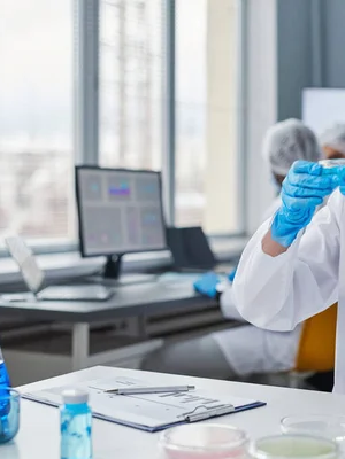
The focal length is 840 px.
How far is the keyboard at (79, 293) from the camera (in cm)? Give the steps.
Edge pixels: (37, 292), (113, 292)
Real size across the line of sight ≈ 27.1 cm
Size in pixels = 113 − 37 = 76 px
Depth = focal length × real size / size in pixels = 840 × 27.1 / 76 = 299.5 cm
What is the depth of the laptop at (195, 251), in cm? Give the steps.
Edge pixels: (166, 228), (216, 266)
Real size across the line of sight ≈ 30.4 cm
Size in pixels = √((216 − 166)² + (266 − 228)²) = 63 px
Depth = focal length × real size / size in pixels = 840 × 30.4 / 63 = 405.3 cm
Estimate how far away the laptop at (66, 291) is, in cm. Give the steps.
Edge pixels: (5, 239), (110, 298)
Real size across the line of sight ≈ 41.4 cm
Size in pixels = √((110 − 5)² + (298 − 239)²) = 120 px
Depth = focal length × real size / size in pixels = 840 × 41.4 / 120 = 289.8 cm
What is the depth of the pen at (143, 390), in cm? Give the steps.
Edge pixels: (106, 392), (194, 387)
Real size across the line of sight ≈ 15.7 cm
Size in pixels = √((194 − 106)² + (392 − 387)²) = 88 px
Depth = focal length × real size / size in pixels = 840 × 15.7 / 88 = 149.9 cm
